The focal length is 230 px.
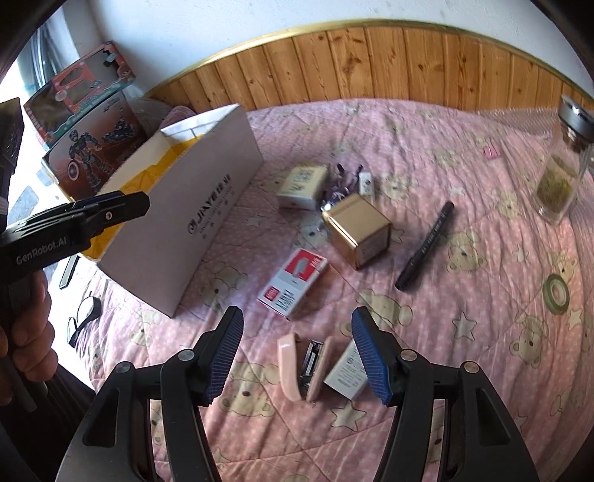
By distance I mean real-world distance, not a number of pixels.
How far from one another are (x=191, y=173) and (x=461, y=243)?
0.320 metres

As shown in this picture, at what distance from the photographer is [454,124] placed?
1.127 feet

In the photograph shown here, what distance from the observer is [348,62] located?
407 mm

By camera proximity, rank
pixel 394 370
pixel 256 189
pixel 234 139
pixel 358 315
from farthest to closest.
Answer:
pixel 256 189
pixel 234 139
pixel 358 315
pixel 394 370

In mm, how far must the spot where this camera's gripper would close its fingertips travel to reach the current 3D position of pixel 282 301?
78

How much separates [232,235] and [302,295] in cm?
14.4

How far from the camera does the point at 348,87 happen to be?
46.9 cm

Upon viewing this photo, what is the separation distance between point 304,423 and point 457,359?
14.1cm

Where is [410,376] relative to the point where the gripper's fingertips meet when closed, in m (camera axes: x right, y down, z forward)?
(0.037, 0.006, -0.067)

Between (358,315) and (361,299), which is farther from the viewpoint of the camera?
(361,299)

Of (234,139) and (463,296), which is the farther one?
(234,139)

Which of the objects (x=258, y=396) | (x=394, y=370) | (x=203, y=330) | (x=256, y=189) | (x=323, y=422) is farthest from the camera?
(x=256, y=189)

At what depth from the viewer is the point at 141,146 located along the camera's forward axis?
34.6 cm

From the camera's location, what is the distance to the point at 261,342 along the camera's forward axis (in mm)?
203

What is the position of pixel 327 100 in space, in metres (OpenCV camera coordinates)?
(0.084, -0.413, 0.523)

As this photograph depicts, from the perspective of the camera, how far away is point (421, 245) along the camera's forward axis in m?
0.207

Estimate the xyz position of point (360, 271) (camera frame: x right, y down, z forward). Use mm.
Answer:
(63, 21, 220)

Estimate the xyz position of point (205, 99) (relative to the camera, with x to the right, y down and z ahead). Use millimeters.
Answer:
(-322, -534, 629)

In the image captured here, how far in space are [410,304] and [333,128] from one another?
37.4cm

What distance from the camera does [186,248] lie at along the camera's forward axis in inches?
10.06

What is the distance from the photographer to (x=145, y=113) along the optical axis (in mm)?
667

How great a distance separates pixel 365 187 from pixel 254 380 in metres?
0.256

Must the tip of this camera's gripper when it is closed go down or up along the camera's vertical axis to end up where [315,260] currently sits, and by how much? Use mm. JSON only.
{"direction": "up", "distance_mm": 27}

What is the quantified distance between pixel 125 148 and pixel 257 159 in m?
0.755

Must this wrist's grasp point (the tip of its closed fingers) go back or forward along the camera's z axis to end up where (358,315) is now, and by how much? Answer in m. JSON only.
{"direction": "back", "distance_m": 0.022}

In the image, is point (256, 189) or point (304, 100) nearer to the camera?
point (256, 189)

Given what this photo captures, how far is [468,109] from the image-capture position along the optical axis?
0.363m
